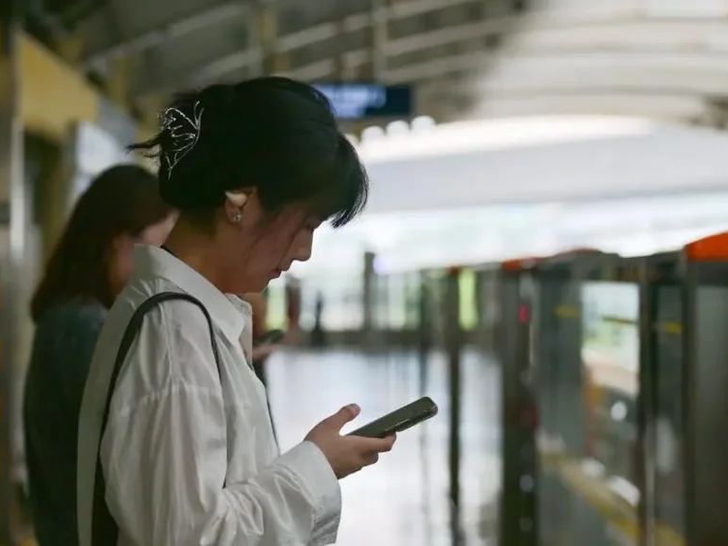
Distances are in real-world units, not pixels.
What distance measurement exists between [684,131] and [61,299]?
21.0 metres

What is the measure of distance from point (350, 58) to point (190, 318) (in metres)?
11.8

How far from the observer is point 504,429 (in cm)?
608

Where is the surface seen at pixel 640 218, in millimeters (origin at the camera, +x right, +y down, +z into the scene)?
(5455, -1076, 23174)

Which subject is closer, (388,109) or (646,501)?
(646,501)

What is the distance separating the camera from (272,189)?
1.55 meters

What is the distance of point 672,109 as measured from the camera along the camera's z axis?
17761 millimetres

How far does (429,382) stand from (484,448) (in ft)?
15.4

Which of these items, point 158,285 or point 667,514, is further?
point 667,514

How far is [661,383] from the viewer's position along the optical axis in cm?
315

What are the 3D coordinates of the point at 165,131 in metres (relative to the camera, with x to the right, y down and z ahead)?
(-0.28, -0.20, 1.64)

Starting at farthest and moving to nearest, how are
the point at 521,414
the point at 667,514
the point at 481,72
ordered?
the point at 481,72, the point at 521,414, the point at 667,514

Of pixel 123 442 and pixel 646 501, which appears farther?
pixel 646 501

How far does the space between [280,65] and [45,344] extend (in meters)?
10.4

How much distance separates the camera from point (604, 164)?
22652 millimetres

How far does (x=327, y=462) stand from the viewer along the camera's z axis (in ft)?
5.15

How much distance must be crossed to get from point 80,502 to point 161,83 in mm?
10874

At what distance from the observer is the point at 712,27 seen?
41.0ft

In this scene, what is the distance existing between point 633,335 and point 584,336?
49.7 inches

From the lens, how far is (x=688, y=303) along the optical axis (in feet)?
8.91

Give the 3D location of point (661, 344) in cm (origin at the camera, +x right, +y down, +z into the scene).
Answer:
(79, 19, 310)

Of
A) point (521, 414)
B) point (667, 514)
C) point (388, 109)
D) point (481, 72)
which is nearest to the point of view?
point (667, 514)

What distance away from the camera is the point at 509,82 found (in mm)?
15698
